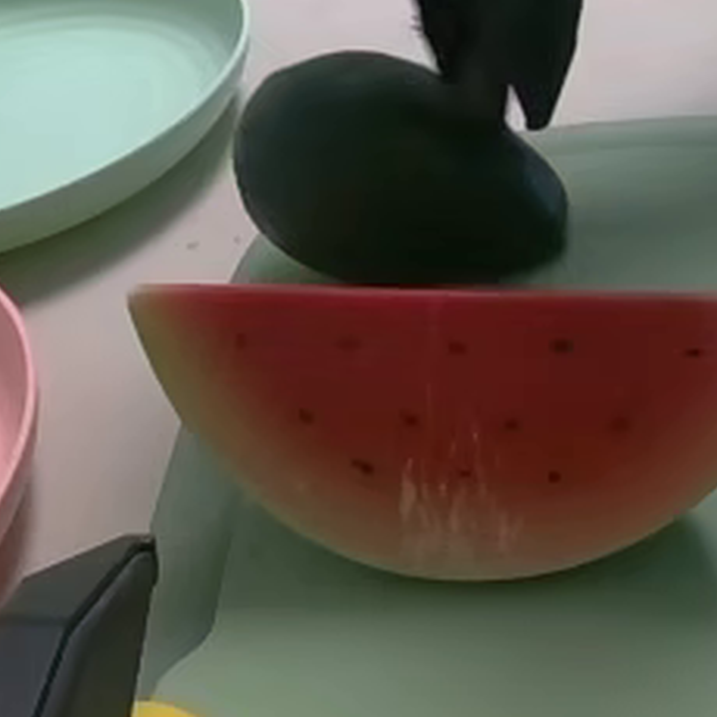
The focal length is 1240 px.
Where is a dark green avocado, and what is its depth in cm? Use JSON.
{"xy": [391, 166], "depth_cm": 31.2}
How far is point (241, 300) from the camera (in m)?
0.24
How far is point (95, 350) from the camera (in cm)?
35.7
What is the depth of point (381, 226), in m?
0.32
